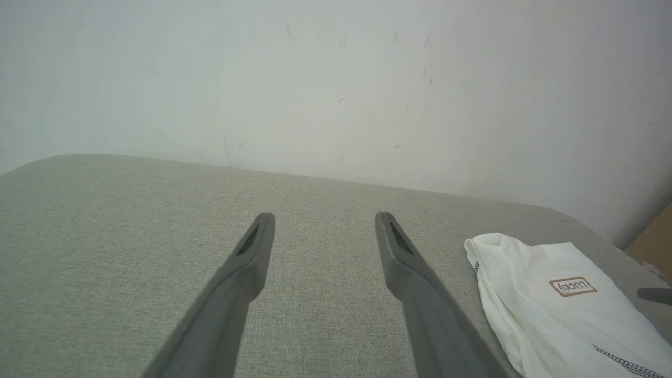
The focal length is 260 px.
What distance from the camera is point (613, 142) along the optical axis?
26.20 inches

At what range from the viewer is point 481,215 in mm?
423

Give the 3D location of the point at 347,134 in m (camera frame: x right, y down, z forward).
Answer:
(0.028, -0.109, 0.586)

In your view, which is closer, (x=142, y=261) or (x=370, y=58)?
(x=142, y=261)

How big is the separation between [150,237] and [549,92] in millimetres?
795

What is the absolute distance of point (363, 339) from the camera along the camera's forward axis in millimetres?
209

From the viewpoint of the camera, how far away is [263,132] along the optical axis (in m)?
0.570

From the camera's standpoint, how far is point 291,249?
28.0 cm

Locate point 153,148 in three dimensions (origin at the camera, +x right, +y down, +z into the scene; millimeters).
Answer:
(-408, -75, 568)

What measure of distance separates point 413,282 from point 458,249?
0.978ft

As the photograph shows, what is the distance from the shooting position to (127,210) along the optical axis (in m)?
0.292

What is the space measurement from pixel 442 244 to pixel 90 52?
691 mm

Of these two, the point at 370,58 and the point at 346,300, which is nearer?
the point at 346,300

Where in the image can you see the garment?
[546,314]

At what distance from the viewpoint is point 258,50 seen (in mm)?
481

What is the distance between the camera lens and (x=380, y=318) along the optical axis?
228mm

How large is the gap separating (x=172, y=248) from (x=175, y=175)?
0.174 m

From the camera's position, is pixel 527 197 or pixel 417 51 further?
pixel 527 197
